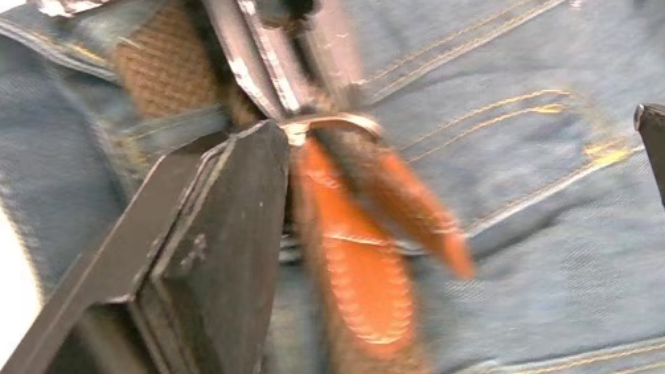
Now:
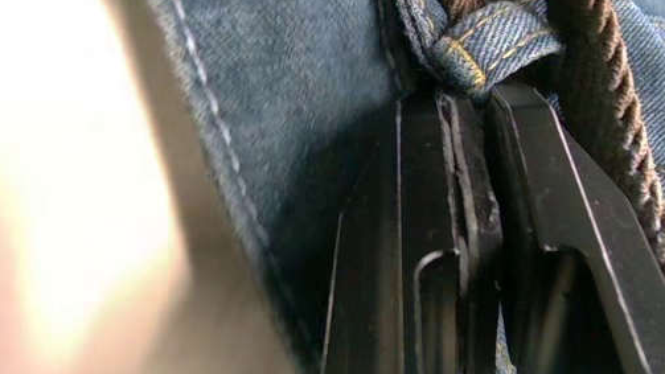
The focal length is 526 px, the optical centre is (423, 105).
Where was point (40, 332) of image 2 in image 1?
out of view
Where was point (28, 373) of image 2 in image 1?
out of view
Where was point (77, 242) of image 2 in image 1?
out of view
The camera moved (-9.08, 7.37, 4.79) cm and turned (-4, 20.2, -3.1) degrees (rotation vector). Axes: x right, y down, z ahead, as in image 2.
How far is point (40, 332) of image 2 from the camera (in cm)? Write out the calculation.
Same point in image 1: out of view, so can't triangulate
Depth ≈ 7.0 cm
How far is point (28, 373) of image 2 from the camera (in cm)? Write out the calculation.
Same point in image 1: out of view, so can't triangulate
Depth ≈ 6.9 cm
